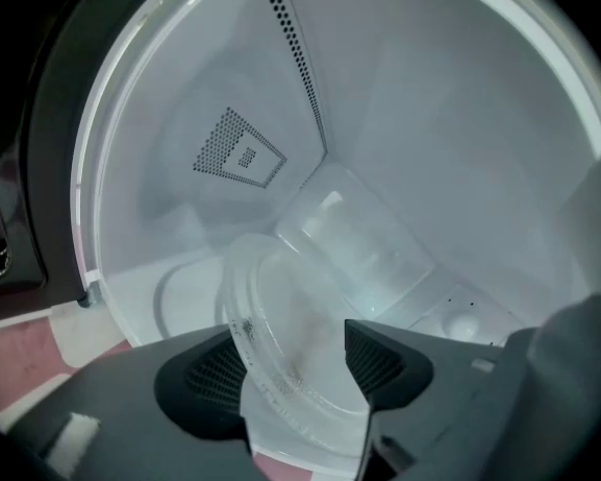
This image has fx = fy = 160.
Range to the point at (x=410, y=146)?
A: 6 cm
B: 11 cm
B
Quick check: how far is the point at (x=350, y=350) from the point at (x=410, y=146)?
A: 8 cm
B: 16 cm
B
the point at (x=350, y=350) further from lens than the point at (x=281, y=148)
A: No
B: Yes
A
